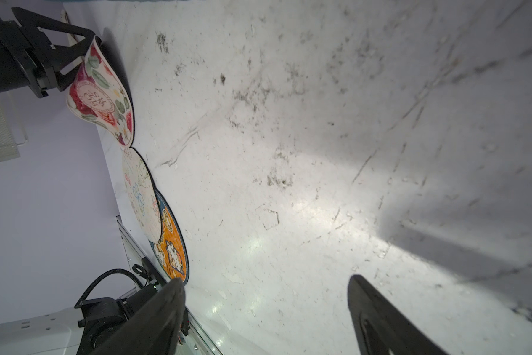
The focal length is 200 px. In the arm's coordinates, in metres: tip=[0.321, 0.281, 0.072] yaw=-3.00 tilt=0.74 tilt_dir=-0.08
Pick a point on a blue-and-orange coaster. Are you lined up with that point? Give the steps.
Blue-and-orange coaster: at (170, 251)
Going straight down, the gripper lands at: (320, 235)
Offset right in the image ≈ -0.263 m
Offset up in the image ≈ -0.146 m
Image right, in the arm's axes = (cos(yaw), sin(yaw)) = (cos(-3.00), sin(-3.00)) = (-0.990, -0.141)
Image up, in the arm's axes = (-sin(yaw), cos(yaw)) = (0.141, -0.990)
Move = offset right · image right + offset up · image up = -0.263 · (-0.990, -0.141) + (-0.146) · (0.141, -0.990) = (0.240, 0.182) m
Target = tip + move = (0.321, 0.281) + (0.240, 0.182) = (0.561, 0.463) m
Distance to move = √(0.240² + 0.182²) = 0.301 m
Lined up (within 0.02 m)? 0.301 ≥ 0.02, so no
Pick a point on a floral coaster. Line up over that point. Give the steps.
Floral coaster: at (138, 182)
Going straight down, the gripper lands at: (320, 235)
Offset right in the image ≈ -0.344 m
Offset up in the image ≈ -0.046 m, ignoring height (the point only appears above the landing spot because of the viewpoint)
Image right, in the arm's axes = (cos(yaw), sin(yaw)) = (cos(-3.00), sin(-3.00)) = (-0.990, -0.141)
Image up, in the arm's axes = (-sin(yaw), cos(yaw)) = (0.141, -0.990)
Move = offset right · image right + offset up · image up = -0.344 · (-0.990, -0.141) + (-0.046) · (0.141, -0.990) = (0.334, 0.094) m
Target = tip + move = (0.321, 0.281) + (0.334, 0.094) = (0.655, 0.375) m
Distance to move = √(0.334² + 0.094²) = 0.347 m
Already lined up (within 0.02 m)? 0.347 ≥ 0.02, so no
